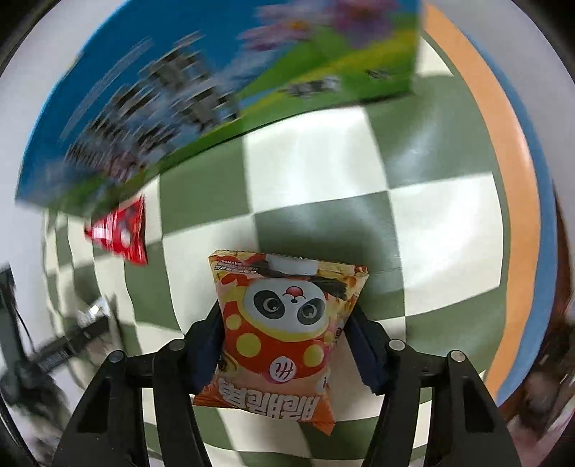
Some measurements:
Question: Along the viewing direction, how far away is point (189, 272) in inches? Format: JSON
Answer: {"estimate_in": 5.7}

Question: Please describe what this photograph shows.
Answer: A black ribbed gripper is positioned around a small orange packet with a cartoon animal face, above a green-and-white checked surface with a box-like object behind it and another black gripper at the left.

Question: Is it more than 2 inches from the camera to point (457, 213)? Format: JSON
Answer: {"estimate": true}

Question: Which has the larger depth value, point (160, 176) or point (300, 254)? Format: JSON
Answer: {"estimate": "point (160, 176)"}

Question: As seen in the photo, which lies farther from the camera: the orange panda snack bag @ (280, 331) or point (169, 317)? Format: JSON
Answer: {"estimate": "point (169, 317)"}

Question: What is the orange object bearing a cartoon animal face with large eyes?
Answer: It is a small packet that resembles a snack bag.

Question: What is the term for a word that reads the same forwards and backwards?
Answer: A palindrome

